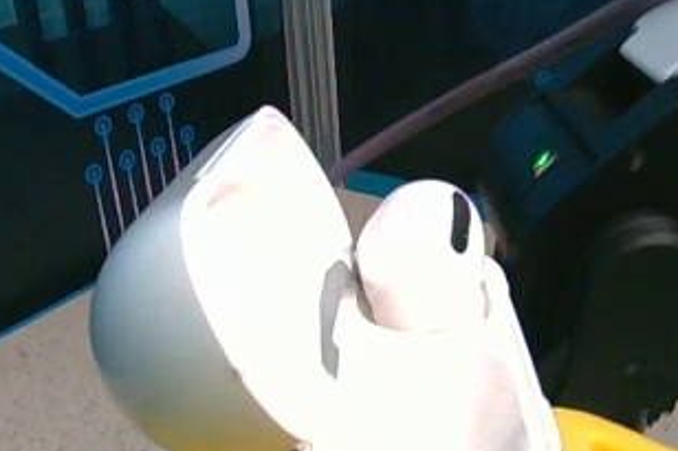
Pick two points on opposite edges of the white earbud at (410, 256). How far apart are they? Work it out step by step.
Actual size: about 1.4 cm
Endpoints: (355, 256), (485, 256)
Size in the image = 485 - 355 = 130 px
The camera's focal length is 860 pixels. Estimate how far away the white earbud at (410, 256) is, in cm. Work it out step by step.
Distance = focal length * actual size / size in the image = 860 * 1.4 / 130 = 9.3 cm
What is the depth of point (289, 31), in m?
0.925
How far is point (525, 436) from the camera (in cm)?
6.7
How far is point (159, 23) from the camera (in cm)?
78.5
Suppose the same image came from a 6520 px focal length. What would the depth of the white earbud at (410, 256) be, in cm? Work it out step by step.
Distance = focal length * actual size / size in the image = 6520 * 1.4 / 130 = 70.2 cm
